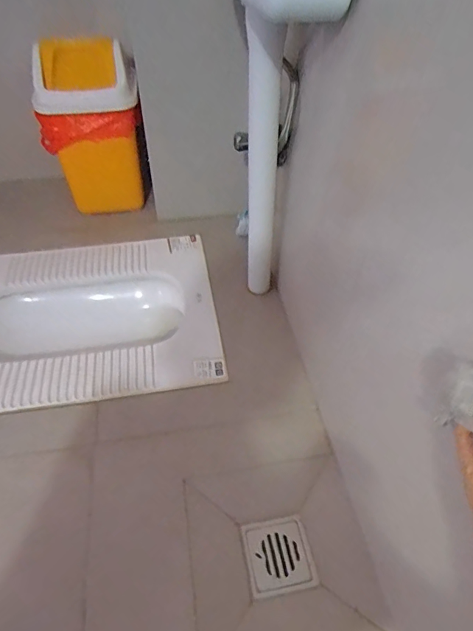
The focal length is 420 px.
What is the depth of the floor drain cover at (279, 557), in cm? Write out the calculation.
Edge pixels: (272, 520), (288, 593)
Real size ≈ 10.9 cm
Size in pixels = √((288 − 272)² + (593 − 520)²) = 75 px
Depth = focal length × real size ÷ size in pixels = 420 × 10.9 ÷ 75 = 61.0 cm
